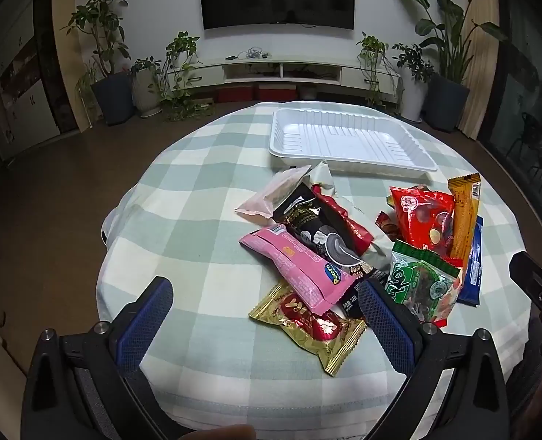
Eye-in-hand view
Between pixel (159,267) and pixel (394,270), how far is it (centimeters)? approximately 22.2 cm
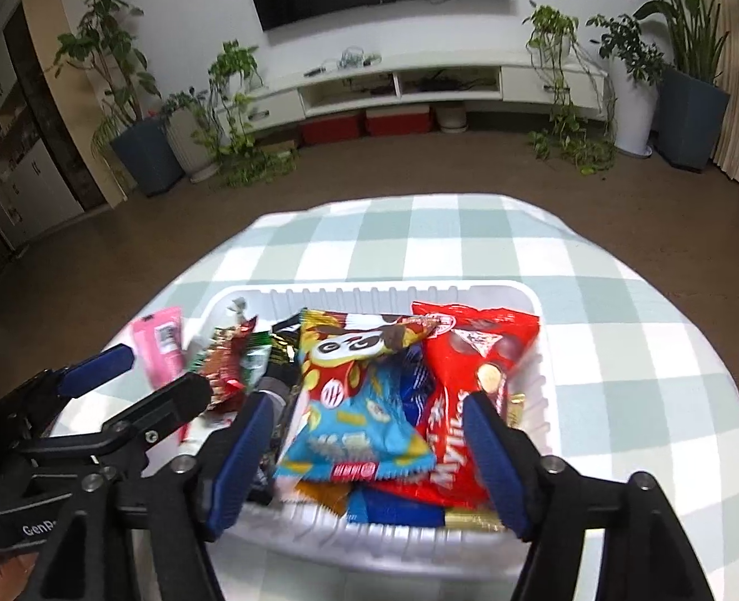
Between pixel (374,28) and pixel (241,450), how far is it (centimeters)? approximately 199.9 cm
